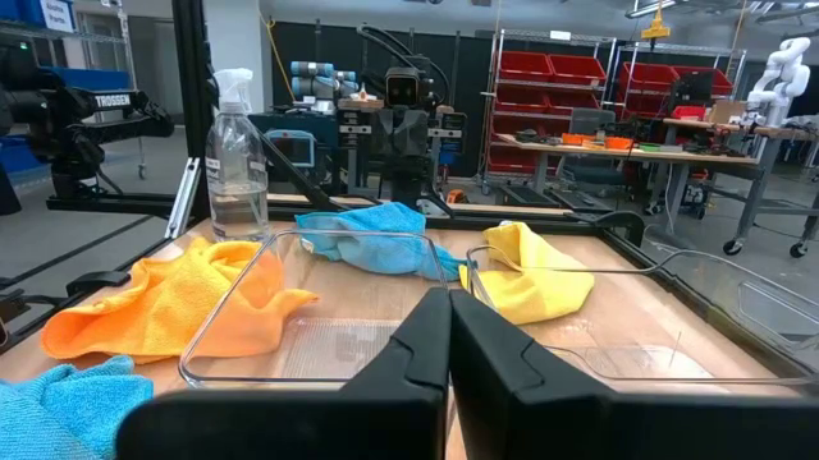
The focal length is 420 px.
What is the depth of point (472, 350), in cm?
7.9
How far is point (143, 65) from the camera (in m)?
3.861
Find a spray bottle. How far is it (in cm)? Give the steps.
Location: (236, 152)
Edges: (205, 158), (263, 152)
Apparent size = sqrt((263 - 205)^2 + (158 - 152)^2) = 58 px
Actual size: about 8.0 cm
Distance = focal length * actual size / apparent size = 420 * 8.0 / 58 = 57.9 cm
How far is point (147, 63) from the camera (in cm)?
388.4
